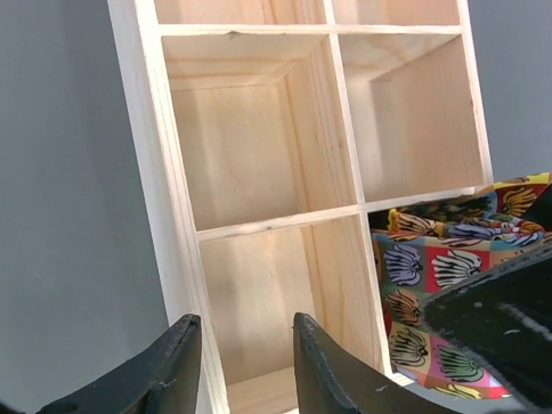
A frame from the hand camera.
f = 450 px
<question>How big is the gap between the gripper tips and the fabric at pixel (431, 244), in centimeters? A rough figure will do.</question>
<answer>8 centimeters</answer>
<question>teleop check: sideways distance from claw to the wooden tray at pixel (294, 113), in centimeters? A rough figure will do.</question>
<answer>right by 2 centimeters</answer>
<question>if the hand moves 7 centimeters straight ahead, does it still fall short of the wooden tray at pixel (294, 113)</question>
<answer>yes</answer>
